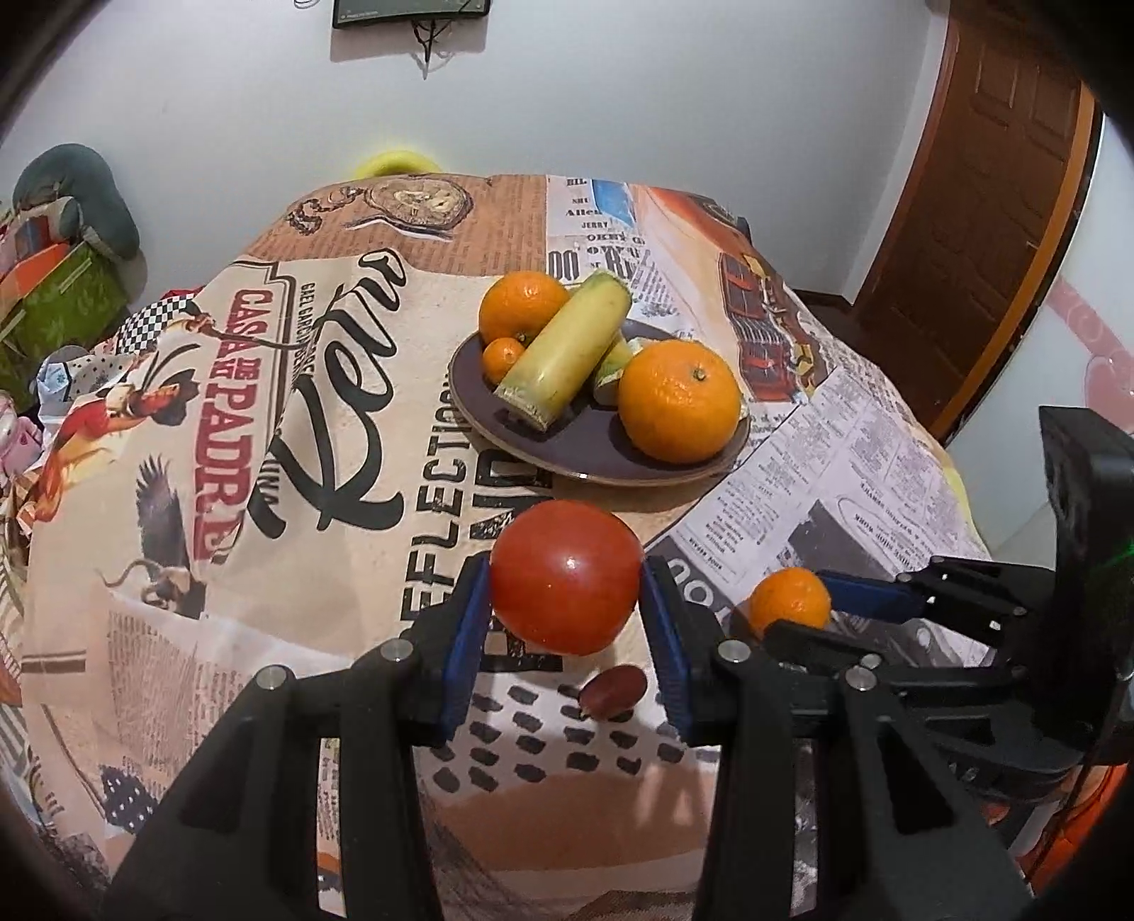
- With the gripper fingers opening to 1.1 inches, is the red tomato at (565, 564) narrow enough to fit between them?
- Nope.
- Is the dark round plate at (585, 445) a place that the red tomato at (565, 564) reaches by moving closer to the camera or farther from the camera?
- Farther.
